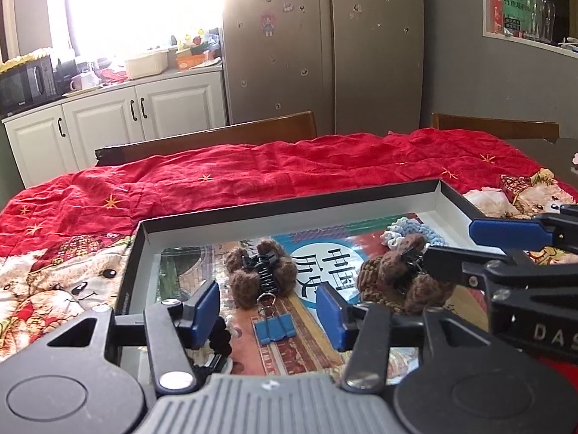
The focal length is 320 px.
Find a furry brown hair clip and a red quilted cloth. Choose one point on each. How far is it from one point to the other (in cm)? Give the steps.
Furry brown hair clip: pixel (247, 283), depth: about 22.1 cm
Red quilted cloth: pixel (65, 218), depth: about 36.1 cm
Offset in the image plane: about 25.9 cm
Depth offset = 36.1 - 22.1 = 14.0 cm
Straight-line distance = sqrt(offset in the image plane^2 + depth offset^2) = sqrt(25.9^2 + 14.0^2) = 29.4 cm
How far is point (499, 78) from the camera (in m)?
0.928
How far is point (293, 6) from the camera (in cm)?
108.8
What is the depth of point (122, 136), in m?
1.577
